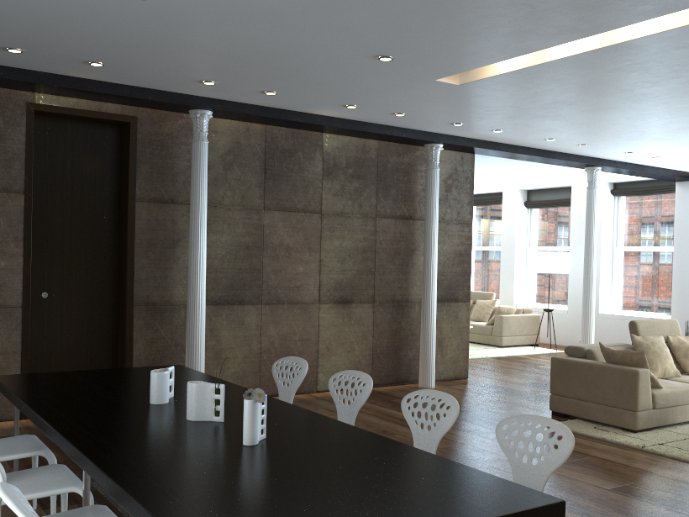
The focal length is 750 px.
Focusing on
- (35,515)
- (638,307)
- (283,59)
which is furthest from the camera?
(638,307)

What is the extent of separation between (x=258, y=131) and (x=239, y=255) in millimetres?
1316

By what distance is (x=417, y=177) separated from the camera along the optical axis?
29.8ft

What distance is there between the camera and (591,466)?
5.53m

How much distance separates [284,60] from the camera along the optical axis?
18.7 feet

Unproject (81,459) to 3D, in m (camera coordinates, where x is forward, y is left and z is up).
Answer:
(2.84, 1.01, -0.77)

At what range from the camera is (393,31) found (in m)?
4.90

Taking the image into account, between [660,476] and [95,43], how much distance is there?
5.11 metres

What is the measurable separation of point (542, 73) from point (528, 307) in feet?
30.2

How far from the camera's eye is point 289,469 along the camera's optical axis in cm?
269

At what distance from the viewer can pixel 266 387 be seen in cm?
796

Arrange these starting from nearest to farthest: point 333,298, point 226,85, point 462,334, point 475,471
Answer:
point 475,471, point 226,85, point 333,298, point 462,334

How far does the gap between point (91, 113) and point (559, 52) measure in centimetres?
417

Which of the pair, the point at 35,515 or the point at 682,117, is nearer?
the point at 35,515

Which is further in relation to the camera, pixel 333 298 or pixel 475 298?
pixel 475 298

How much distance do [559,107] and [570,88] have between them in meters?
0.76

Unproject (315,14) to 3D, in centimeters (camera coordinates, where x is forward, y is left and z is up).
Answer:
(462, 18, 150)

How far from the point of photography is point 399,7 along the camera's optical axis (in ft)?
14.6

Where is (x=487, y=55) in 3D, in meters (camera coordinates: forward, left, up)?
(5.41, -1.04, 1.46)

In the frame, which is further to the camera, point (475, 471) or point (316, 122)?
point (316, 122)

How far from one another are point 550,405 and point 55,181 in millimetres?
5232

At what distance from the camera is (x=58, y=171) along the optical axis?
6.99 meters

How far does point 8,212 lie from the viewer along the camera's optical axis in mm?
6544
